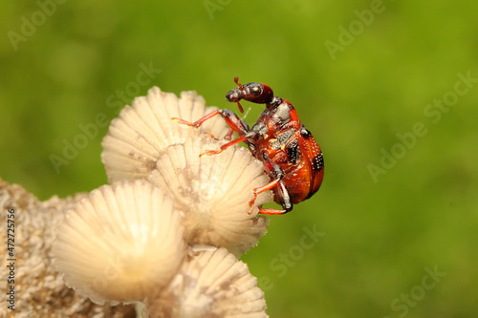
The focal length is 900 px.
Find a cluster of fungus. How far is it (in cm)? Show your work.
Pixel: (167, 217)
Edge pixels: (160, 316), (183, 93)
Size in the image = sqrt((183 - 160)^2 + (316 - 93)^2) = 224 px
True size ≈ 1.2 cm
Depth = focal length * true size / size in the image = 900 * 1.2 / 224 = 4.8 cm
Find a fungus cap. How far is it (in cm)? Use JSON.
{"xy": [120, 243], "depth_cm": 4.7}
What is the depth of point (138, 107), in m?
0.056
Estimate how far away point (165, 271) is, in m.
0.048
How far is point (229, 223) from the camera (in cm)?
5.0
